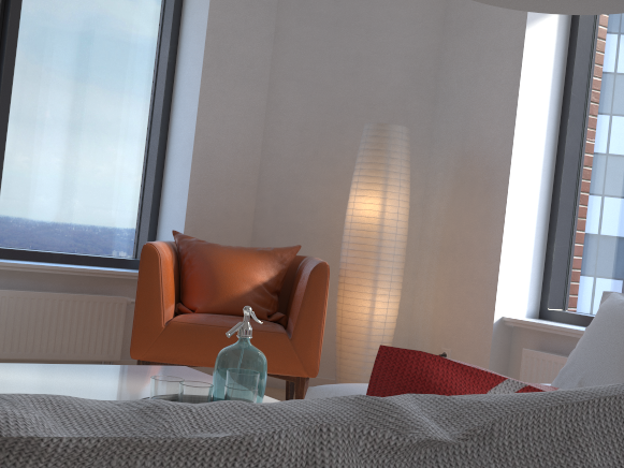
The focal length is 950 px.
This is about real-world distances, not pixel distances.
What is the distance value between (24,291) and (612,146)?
10.4 feet

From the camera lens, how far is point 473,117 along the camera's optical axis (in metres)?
5.23

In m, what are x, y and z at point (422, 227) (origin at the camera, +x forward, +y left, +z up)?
(5.48, -0.64, 0.04)

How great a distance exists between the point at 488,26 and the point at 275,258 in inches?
68.5

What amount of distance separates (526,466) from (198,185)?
5.10 meters

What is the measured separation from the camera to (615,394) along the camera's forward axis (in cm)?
46

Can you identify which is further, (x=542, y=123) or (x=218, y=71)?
(x=218, y=71)

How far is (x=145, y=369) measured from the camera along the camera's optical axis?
2.85 m

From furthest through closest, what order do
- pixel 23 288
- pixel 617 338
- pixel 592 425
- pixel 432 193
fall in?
1. pixel 432 193
2. pixel 23 288
3. pixel 617 338
4. pixel 592 425

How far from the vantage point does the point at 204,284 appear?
4667 mm

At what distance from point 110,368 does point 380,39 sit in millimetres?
3311

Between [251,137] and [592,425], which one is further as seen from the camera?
[251,137]

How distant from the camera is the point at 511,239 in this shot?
5.00 meters

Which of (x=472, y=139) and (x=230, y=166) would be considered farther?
(x=230, y=166)

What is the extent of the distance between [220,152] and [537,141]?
179 cm

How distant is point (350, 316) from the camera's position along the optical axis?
16.5 ft

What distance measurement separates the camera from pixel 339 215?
220 inches

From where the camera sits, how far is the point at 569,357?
311 cm

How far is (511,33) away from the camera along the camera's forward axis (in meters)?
5.05

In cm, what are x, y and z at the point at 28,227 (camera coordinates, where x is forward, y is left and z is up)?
(537, 159, 4)

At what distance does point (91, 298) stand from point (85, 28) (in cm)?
157

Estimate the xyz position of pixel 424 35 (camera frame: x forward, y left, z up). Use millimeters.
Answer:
(5520, -654, 1149)

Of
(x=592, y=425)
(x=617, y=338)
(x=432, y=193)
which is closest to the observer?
(x=592, y=425)
